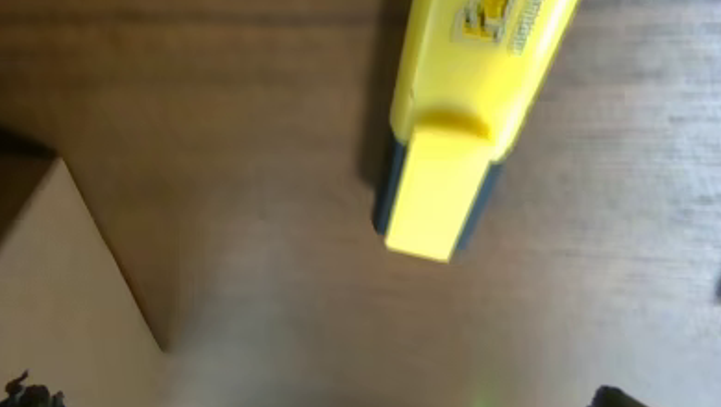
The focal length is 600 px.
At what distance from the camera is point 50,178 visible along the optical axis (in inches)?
6.41

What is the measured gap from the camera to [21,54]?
13.9 centimetres

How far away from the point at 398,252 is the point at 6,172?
0.113 m

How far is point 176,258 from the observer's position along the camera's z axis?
200 millimetres

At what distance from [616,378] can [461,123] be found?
13.9 centimetres

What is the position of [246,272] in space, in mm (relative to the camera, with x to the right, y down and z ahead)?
(-38, 23, 199)

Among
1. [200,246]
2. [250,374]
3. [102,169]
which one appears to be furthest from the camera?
[250,374]

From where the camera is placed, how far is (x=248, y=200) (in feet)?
0.552

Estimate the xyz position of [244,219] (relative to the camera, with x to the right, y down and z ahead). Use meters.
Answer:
(-0.034, 0.005, 0.175)

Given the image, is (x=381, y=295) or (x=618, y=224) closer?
(x=618, y=224)

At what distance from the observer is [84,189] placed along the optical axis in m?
0.178

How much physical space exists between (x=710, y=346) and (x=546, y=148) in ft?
0.317

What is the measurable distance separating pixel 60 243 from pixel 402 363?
0.424 feet

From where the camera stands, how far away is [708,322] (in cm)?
17.4

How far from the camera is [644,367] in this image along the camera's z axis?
7.89 inches

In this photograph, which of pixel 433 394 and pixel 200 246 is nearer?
pixel 200 246

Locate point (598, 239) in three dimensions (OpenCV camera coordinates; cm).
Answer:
(5.9, 0.9, 15.5)

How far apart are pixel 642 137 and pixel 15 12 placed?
5.46 inches

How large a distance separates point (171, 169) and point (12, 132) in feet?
0.156

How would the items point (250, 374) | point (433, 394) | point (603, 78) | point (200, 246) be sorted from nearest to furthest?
point (603, 78), point (200, 246), point (433, 394), point (250, 374)

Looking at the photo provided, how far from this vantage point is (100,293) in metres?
0.200

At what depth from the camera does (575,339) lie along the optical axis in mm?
194

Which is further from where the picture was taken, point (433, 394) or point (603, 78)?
point (433, 394)
